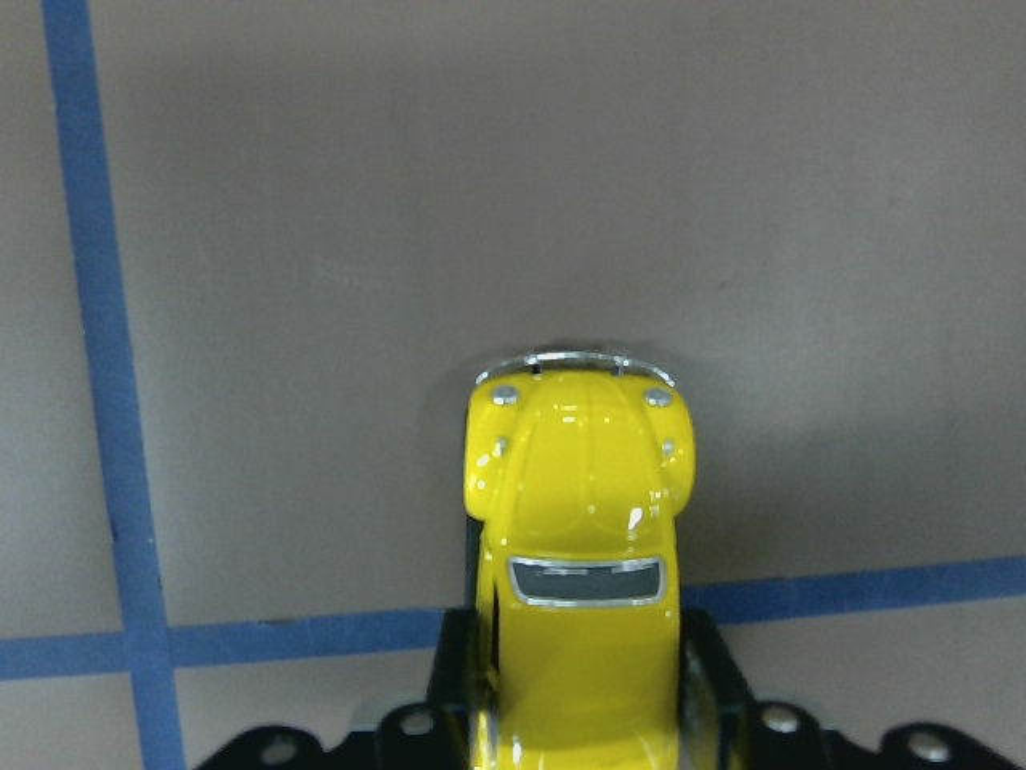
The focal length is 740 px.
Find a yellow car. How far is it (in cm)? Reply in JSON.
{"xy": [579, 472], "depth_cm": 14.5}
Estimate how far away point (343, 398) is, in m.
0.168
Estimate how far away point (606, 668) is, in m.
0.138
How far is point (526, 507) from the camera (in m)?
0.144
